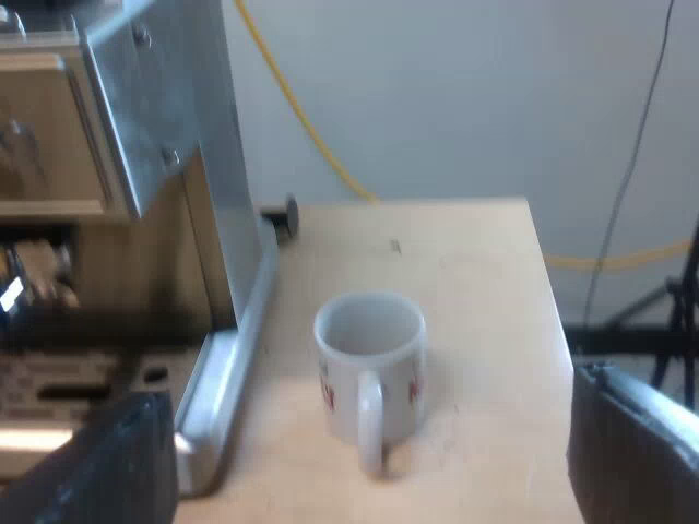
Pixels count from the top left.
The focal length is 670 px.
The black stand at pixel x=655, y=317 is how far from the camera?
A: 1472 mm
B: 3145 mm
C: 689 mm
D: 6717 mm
A
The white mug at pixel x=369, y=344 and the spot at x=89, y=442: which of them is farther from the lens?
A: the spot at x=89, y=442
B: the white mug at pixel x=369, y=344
B
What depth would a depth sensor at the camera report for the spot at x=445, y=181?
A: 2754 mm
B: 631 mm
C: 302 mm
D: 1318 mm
D
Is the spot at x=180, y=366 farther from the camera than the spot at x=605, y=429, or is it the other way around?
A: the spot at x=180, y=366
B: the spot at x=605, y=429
A
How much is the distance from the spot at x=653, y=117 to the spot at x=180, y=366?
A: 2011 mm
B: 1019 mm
B
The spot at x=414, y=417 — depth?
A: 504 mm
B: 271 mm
A
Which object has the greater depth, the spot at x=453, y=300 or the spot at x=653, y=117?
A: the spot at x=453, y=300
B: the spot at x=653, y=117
B
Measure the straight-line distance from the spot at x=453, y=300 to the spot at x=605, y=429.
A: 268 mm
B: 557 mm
B
